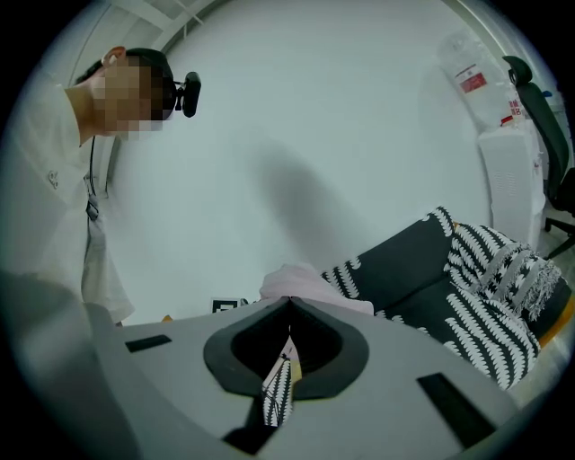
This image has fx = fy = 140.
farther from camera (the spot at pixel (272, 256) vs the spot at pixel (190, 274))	The spot at pixel (190, 274).
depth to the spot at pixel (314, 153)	21 inches.
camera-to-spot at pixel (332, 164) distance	21 inches.
